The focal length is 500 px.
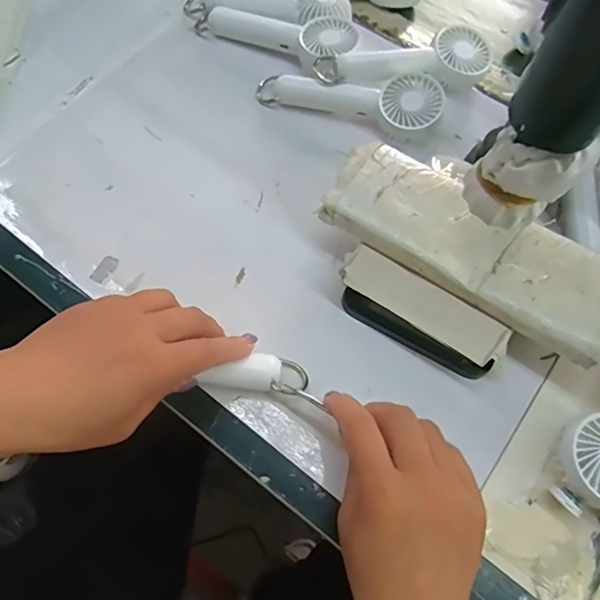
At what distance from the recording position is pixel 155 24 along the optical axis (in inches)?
19.83

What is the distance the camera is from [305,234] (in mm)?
411

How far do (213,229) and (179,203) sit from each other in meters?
0.038

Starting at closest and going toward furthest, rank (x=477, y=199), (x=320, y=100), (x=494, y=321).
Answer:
(x=477, y=199) → (x=494, y=321) → (x=320, y=100)

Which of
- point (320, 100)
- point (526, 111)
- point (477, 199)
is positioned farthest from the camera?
point (320, 100)

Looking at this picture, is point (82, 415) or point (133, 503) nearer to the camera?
point (82, 415)

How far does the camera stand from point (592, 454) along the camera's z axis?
0.307 meters

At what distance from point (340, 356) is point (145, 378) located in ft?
0.491

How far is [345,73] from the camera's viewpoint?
440mm

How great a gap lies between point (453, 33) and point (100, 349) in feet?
1.374

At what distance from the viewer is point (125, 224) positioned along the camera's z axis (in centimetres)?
40.1

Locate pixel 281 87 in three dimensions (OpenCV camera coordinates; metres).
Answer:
(-0.017, -0.192, 0.452)

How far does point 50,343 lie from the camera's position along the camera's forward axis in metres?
0.268

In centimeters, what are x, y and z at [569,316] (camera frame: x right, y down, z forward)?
(17.4, 1.1, 32.4)

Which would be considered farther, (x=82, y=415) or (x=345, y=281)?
(x=345, y=281)

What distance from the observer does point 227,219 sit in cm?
40.7

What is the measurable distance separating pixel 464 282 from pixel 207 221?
0.204m

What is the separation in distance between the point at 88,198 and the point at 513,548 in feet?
1.307

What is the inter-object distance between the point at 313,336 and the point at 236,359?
0.073m

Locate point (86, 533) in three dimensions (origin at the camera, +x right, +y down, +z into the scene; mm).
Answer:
(-207, 227, 488)

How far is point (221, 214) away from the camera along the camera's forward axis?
409 millimetres

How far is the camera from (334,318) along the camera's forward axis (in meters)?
0.380
